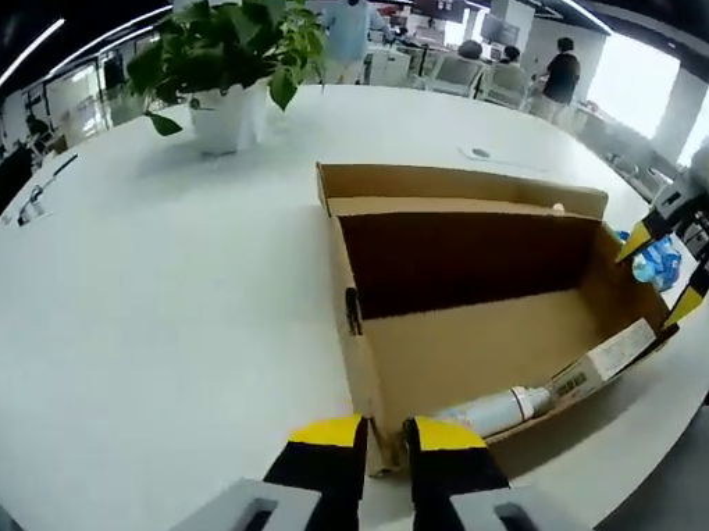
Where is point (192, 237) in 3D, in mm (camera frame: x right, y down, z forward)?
(-193, -36, 310)

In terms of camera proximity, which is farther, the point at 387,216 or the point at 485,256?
the point at 485,256

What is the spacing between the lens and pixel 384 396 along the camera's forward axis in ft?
0.632

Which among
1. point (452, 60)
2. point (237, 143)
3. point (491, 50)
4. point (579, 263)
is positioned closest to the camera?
point (579, 263)

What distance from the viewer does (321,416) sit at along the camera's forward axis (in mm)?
186

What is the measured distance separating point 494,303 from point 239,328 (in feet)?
0.766

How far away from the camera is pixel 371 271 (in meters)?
0.226

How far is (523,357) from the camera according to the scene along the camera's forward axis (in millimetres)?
215

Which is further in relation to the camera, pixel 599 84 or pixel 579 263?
pixel 599 84

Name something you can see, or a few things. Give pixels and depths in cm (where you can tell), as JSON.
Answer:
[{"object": "potted plant", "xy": [231, 52]}, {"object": "white tube", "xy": [492, 409], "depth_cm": 16.0}, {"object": "table", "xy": [139, 296], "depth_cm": 24.6}, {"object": "brown cardboard shoe box", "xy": [488, 323], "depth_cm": 24.1}, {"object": "long flat white packet", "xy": [609, 356], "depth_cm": 14.9}]

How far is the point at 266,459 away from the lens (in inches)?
6.33

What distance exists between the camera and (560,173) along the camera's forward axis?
53.7cm

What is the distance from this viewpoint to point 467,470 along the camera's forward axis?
6.4cm

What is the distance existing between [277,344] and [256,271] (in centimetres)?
8.4

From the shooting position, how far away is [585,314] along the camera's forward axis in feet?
0.820

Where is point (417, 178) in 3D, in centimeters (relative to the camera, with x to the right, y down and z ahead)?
(7.6, -10.7, 34.3)

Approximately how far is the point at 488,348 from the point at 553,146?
810 millimetres

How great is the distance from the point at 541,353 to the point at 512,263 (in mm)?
91
